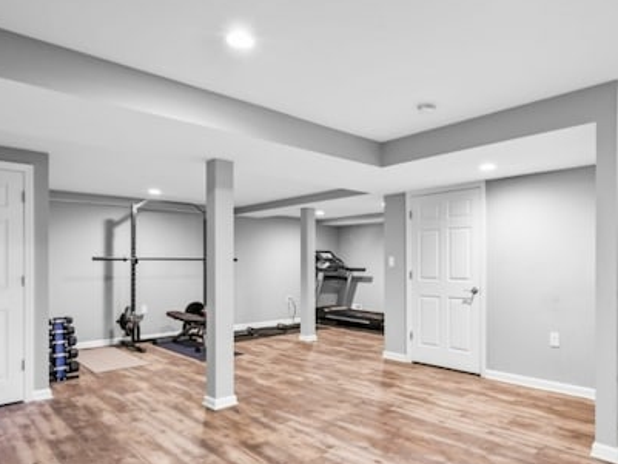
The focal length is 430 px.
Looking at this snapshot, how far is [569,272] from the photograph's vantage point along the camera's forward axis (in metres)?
4.02

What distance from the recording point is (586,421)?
3170 mm

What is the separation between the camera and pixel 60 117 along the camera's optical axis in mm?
2901

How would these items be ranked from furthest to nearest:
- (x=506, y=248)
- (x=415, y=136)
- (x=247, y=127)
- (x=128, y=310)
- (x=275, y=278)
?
1. (x=275, y=278)
2. (x=128, y=310)
3. (x=506, y=248)
4. (x=415, y=136)
5. (x=247, y=127)

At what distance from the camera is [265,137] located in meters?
3.31

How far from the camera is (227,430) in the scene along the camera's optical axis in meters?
3.29

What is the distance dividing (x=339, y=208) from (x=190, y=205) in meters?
2.66

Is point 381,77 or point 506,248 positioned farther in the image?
point 506,248

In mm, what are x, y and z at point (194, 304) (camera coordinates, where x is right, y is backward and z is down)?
(-1809, -7117, 1195)

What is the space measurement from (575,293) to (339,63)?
10.6ft

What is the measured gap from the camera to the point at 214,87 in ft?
9.75

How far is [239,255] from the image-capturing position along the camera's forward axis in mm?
8598

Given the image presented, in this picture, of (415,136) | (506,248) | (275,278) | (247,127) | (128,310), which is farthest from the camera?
(275,278)

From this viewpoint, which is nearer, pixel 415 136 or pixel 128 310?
pixel 415 136

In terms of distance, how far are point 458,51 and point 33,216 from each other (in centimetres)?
399

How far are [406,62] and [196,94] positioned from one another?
1.39 m

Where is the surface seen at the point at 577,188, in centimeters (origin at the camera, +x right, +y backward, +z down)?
(266, -403, -42)

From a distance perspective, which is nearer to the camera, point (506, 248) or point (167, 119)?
point (167, 119)

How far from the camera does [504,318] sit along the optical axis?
4502mm

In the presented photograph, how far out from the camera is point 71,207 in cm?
693

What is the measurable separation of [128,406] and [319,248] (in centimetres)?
646

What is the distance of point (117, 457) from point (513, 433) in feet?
9.20

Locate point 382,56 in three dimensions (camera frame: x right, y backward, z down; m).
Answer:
(0.43, -2.45, -0.98)
